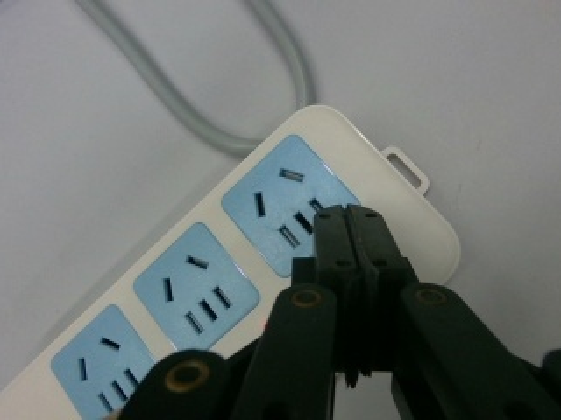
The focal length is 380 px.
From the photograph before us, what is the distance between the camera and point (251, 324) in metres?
0.120

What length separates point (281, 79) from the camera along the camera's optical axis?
0.157 m

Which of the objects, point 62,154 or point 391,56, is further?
point 62,154

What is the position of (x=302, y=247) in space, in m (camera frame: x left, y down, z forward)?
(-0.007, 0.012, 0.118)

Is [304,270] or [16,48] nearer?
[304,270]

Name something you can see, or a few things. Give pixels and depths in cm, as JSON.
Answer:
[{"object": "power strip", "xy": [207, 289], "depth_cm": 12.6}]

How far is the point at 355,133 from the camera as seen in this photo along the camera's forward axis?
0.384ft

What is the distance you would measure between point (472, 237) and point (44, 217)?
0.608ft

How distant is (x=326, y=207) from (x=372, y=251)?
3.9 centimetres

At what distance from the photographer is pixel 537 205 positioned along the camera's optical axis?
0.127m

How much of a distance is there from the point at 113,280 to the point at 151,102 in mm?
80

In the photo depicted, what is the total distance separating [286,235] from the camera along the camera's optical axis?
12.1cm

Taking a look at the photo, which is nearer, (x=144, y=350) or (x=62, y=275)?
(x=144, y=350)

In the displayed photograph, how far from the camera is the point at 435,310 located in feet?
0.213

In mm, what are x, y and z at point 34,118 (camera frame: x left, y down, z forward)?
(117, -44, 192)

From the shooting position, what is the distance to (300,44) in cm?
15.6

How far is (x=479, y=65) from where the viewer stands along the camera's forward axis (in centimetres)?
13.6

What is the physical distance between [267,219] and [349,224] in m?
0.037
